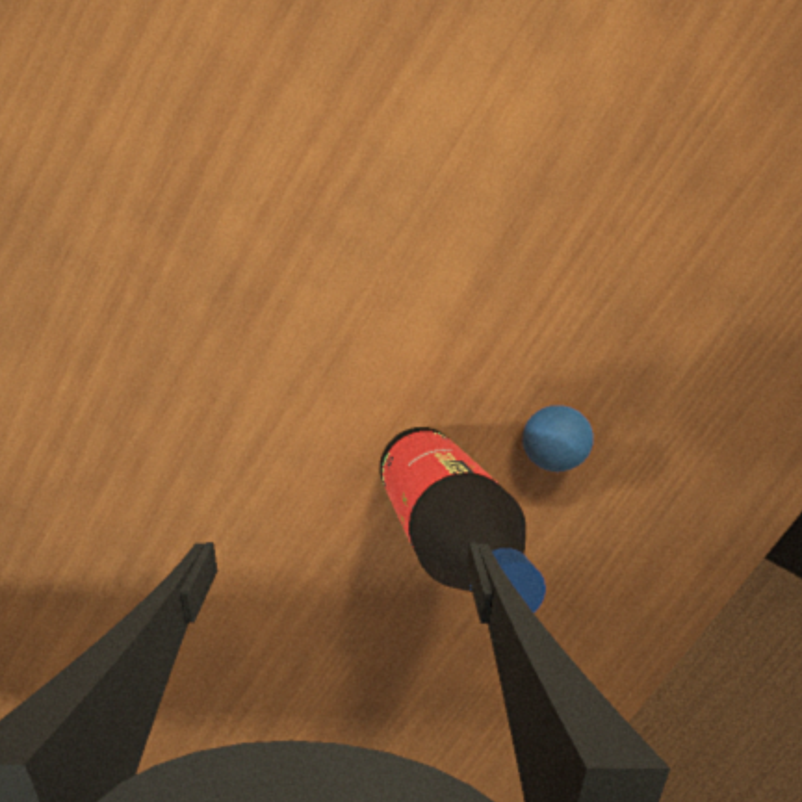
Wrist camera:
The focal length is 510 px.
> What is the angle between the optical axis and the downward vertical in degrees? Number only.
16
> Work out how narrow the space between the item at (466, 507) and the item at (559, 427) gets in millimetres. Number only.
46
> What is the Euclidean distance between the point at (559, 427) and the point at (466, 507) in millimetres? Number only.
136
